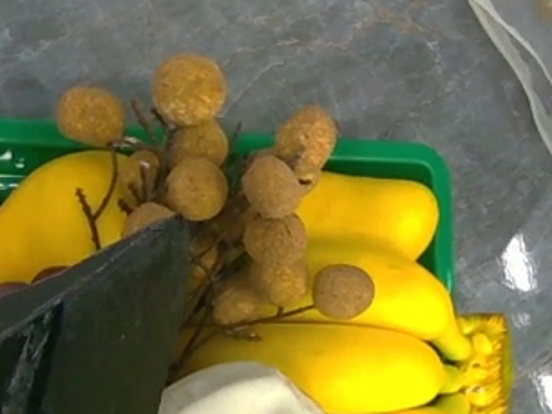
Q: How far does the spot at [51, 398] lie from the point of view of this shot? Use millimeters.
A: Roughly 99 millimeters from the viewpoint.
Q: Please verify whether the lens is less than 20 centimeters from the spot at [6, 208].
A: No
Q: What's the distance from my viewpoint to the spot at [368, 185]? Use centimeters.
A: About 35.4 centimeters.
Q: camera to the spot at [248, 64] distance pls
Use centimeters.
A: It's roughly 41.8 centimeters from the lens.
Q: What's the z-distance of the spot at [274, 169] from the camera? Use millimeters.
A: 258 millimeters from the camera.
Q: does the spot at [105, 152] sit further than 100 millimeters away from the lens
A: Yes
